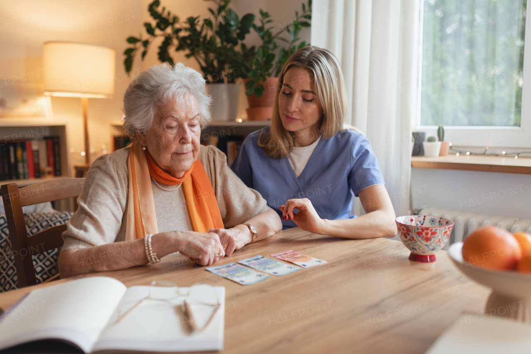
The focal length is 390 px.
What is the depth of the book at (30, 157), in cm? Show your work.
Edges: (28, 140), (31, 178)
True size: about 29.5 cm
Apparent size = sqrt((31 - 28)^2 + (178 - 140)^2) = 38 px
Distance = focal length * true size / apparent size = 390 * 29.5 / 38 = 302.8 cm
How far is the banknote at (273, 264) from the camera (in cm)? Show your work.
Edges: (237, 261), (300, 269)
True size: about 17.2 cm
Apparent size = sqrt((300 - 237)^2 + (269 - 261)^2) = 64 px
Distance = focal length * true size / apparent size = 390 * 17.2 / 64 = 104.8 cm
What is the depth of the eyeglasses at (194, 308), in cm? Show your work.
Edges: (124, 312), (210, 321)
True size: about 18.3 cm
Apparent size = sqrt((210 - 124)^2 + (321 - 312)^2) = 86 px
Distance = focal length * true size / apparent size = 390 * 18.3 / 86 = 83.0 cm
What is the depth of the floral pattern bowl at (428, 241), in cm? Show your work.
Edges: (396, 224), (454, 224)
True size: about 15.7 cm
Apparent size = 454 - 396 = 58 px
Distance = focal length * true size / apparent size = 390 * 15.7 / 58 = 105.6 cm
